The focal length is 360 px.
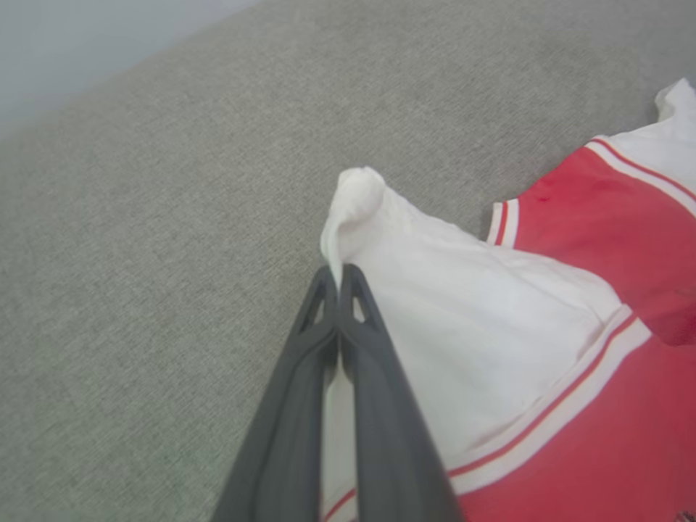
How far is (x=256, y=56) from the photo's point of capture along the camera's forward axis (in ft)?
0.831

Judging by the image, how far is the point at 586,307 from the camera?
0.154 m

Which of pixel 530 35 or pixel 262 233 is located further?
pixel 530 35

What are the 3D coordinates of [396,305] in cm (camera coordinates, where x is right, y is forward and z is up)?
(1.9, 13.6, -1.7)

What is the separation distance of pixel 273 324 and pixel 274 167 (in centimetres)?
9.4

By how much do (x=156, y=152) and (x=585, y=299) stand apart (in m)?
0.249

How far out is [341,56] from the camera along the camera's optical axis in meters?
0.248

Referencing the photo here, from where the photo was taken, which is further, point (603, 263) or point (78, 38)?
point (78, 38)

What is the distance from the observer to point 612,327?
0.503ft

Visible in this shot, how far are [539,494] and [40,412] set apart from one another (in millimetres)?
217

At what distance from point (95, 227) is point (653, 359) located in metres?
0.288

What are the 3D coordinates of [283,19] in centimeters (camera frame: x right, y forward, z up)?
(-5.2, 27.3, 19.2)

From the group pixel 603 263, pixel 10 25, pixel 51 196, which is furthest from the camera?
pixel 10 25

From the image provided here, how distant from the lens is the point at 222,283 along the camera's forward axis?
18.1 centimetres

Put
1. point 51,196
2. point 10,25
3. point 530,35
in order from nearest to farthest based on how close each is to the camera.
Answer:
point 51,196
point 530,35
point 10,25

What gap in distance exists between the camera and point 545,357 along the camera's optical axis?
0.473 feet

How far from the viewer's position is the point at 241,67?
24.9 cm

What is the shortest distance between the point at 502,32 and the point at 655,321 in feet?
0.742

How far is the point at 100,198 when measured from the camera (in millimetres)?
205

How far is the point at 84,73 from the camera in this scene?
37.6cm

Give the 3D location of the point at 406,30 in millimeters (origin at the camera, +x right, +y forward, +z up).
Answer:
(44, 258, 174)

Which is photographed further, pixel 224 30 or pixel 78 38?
pixel 78 38

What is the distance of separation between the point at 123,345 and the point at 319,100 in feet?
0.593
